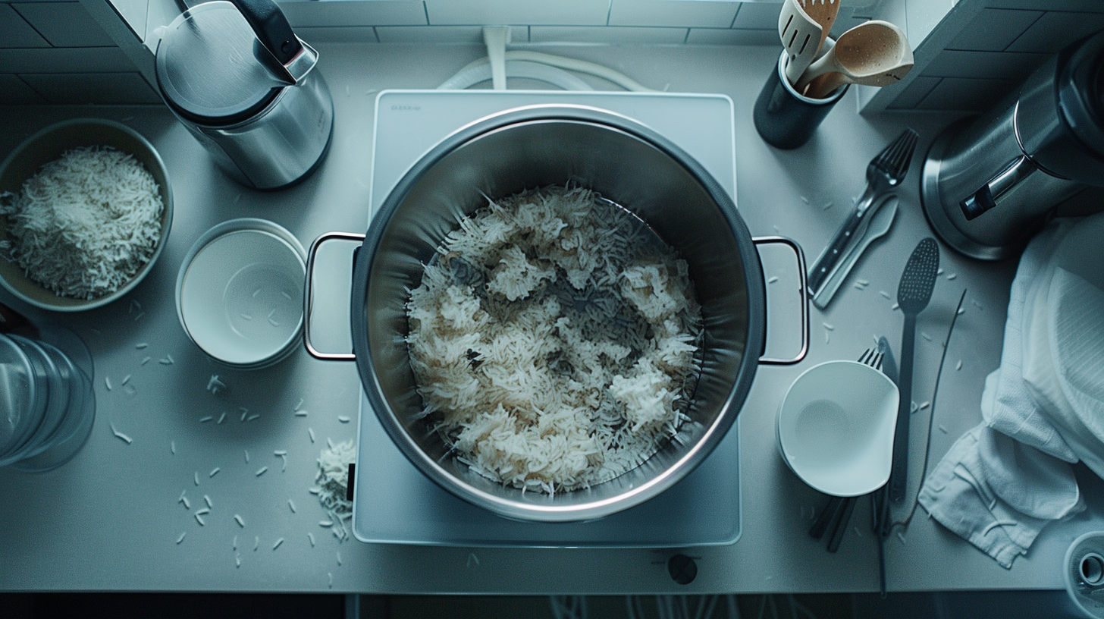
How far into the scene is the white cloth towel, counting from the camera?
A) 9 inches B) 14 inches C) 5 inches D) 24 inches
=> D
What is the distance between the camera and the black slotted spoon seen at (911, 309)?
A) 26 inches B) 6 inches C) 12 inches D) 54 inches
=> A
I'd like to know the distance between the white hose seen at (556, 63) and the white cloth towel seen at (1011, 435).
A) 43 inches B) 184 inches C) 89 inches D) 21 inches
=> D
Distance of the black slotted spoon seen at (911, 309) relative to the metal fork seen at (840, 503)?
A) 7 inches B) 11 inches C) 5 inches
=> A
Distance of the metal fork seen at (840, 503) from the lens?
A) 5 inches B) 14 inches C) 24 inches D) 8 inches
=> C
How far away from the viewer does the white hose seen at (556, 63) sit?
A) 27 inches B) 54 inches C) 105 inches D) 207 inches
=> A
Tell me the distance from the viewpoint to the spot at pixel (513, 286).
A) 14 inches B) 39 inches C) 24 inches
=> C
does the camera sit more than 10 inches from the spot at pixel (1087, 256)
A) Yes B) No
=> A
